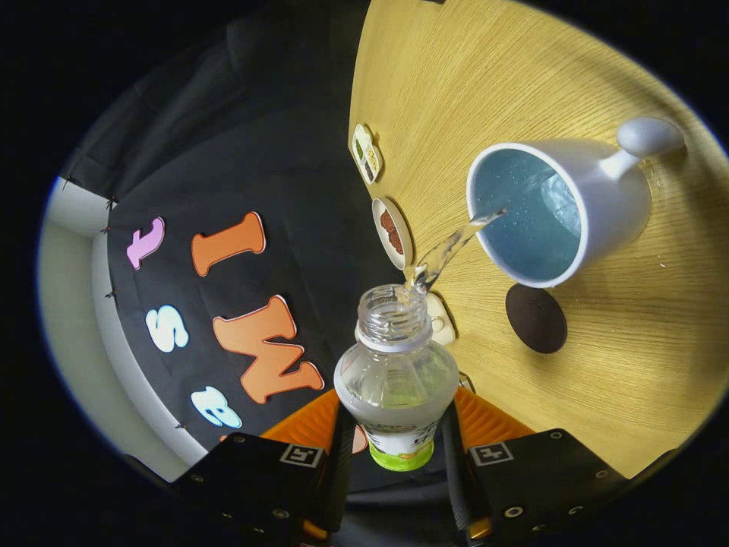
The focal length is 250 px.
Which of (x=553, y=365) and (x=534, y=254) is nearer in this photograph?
(x=534, y=254)

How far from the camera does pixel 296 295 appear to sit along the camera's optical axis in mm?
771

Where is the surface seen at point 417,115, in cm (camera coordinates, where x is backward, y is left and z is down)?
(-31.5, -7.3, -29.3)

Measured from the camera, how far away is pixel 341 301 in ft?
2.53

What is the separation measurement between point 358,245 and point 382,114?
47.3cm

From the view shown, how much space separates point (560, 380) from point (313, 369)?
69.7cm

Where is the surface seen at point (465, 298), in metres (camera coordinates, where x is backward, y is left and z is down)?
(-0.432, -0.187, 0.052)

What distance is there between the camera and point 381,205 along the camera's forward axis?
60.4cm

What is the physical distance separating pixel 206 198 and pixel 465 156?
95.1 cm

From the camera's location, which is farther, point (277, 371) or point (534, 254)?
point (277, 371)

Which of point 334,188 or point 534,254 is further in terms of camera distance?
point 334,188

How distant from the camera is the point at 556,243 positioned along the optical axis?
0.14m

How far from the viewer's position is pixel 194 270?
778mm

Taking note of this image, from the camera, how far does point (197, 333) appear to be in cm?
74.8

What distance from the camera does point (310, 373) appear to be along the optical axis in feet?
2.43

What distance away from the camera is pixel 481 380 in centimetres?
48.9

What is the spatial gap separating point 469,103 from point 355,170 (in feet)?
2.15

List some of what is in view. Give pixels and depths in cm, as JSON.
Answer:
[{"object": "dark matt coaster", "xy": [535, 318], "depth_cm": 26.6}, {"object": "smooth white cup", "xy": [565, 207], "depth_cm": 14.5}]
